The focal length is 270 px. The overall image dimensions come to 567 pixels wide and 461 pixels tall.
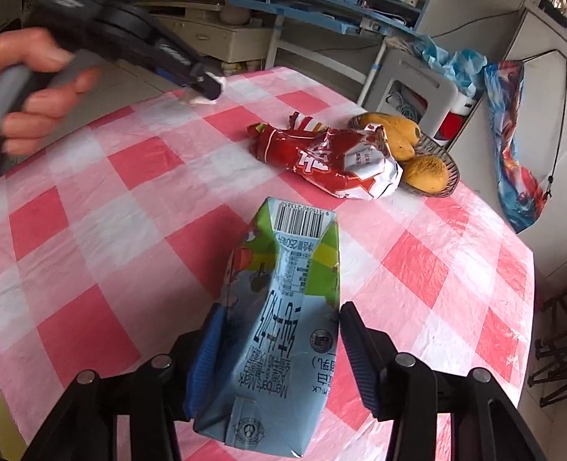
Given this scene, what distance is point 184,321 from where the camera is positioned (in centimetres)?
13.9

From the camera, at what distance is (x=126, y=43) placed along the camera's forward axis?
3.90 inches

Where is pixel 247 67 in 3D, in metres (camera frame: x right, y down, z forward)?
(-0.217, -0.985, 1.400)

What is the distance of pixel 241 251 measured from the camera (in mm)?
133

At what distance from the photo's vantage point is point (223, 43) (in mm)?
1190

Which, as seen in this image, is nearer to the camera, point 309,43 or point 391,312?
point 391,312

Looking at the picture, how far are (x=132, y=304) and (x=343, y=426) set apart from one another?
14.0 cm

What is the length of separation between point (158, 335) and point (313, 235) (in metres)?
0.103

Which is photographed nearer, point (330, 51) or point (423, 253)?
point (423, 253)

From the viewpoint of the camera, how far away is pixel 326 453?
4.18 inches

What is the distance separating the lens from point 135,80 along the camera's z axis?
1196 mm

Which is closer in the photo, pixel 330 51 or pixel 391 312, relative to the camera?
pixel 391 312

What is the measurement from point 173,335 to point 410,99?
45.40 inches

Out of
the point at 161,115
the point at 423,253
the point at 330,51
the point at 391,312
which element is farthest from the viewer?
the point at 330,51

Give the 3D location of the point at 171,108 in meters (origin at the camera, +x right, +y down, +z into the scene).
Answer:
(-0.126, -0.139, 0.264)

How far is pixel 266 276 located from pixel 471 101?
109.9 cm

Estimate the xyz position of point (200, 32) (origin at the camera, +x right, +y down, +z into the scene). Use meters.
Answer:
(-0.492, -1.196, 1.234)

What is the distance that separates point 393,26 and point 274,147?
37.66 inches

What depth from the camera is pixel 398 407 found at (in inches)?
2.23

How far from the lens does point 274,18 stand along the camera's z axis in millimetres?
1178

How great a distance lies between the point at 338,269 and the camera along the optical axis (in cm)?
12.7

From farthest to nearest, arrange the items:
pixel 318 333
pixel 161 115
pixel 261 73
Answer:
pixel 261 73
pixel 161 115
pixel 318 333

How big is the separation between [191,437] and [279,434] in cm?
6.5
